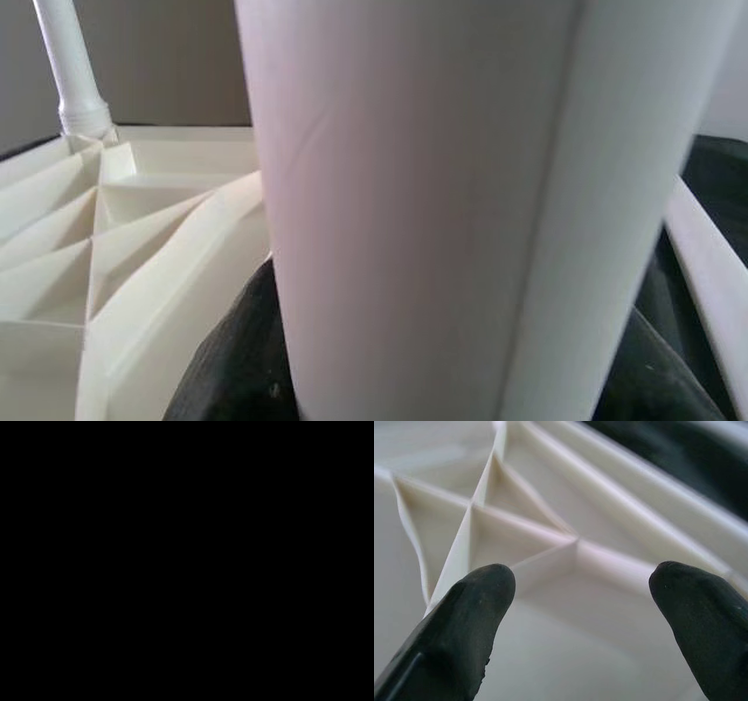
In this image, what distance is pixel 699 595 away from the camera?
7.0 cm

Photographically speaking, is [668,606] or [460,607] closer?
[460,607]

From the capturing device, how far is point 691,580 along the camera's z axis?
75mm

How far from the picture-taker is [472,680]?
0.06m

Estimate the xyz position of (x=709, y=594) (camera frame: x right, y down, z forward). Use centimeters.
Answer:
(4.2, 1.0, 6.8)

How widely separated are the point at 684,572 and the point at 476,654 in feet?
0.23

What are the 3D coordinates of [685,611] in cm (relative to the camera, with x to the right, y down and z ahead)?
(4.0, 1.7, 7.7)

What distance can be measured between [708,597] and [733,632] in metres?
0.01

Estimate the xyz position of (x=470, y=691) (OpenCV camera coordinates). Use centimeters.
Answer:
(-2.5, 3.5, 6.3)

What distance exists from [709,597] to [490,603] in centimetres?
6.6

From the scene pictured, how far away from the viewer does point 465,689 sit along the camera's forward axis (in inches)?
2.38

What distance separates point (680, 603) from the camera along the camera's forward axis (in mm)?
79

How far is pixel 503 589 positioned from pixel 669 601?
61 mm

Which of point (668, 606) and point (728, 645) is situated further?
point (668, 606)

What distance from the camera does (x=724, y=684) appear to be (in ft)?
0.20

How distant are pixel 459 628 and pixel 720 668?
0.226 ft

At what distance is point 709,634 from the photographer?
0.216ft

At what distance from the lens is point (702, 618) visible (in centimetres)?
6.9

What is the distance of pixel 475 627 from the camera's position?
7.0 centimetres
